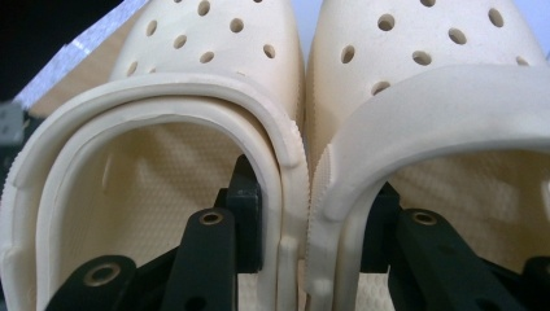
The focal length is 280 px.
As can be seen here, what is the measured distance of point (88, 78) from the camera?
1.522 feet

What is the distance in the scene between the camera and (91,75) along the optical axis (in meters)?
0.465

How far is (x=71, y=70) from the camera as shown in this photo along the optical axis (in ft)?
1.546

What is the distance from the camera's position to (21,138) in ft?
1.148

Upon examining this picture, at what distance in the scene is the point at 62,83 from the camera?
0.463 metres
